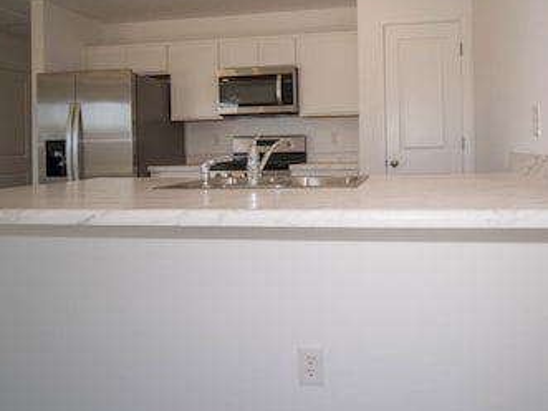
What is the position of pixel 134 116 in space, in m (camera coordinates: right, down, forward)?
(-1.08, -0.76, 3.45)

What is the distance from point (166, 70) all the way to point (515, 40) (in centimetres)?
315

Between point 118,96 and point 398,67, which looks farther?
point 118,96

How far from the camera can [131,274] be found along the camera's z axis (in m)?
1.48

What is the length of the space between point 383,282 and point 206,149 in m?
3.22

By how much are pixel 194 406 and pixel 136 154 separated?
8.14 ft

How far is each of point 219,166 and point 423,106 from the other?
77.3 inches

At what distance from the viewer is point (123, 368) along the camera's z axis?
1.54m

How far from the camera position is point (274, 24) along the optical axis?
12.1 feet

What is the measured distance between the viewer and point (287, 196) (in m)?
1.12

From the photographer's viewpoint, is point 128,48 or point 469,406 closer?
point 469,406

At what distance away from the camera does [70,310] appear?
1.58 m

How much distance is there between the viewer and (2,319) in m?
1.68

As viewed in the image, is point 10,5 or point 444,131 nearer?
point 444,131

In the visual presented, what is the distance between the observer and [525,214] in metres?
0.70

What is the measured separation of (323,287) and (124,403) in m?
0.80

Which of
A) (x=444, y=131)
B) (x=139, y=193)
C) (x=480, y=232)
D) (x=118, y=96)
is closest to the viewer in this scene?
(x=480, y=232)

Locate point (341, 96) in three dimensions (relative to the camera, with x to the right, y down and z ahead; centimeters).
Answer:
(62, -96, 330)

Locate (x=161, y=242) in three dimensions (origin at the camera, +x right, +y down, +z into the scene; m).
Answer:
(-0.34, 0.11, 1.43)

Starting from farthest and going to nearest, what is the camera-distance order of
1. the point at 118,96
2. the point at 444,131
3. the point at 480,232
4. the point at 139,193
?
the point at 118,96 > the point at 444,131 > the point at 139,193 > the point at 480,232

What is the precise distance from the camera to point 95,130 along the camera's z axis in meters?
3.56

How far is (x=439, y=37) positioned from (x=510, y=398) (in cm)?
244

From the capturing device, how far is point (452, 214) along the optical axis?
0.74m
